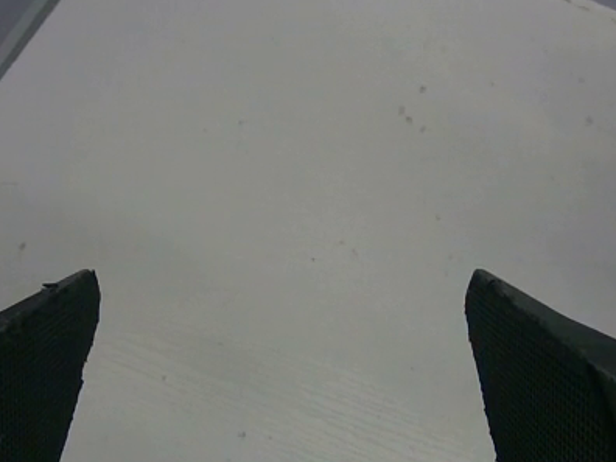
point (274, 360) depth - 406 millimetres
point (507, 140) camera distance - 521 millimetres
sensor-to-point (397, 226) distance - 466 millimetres
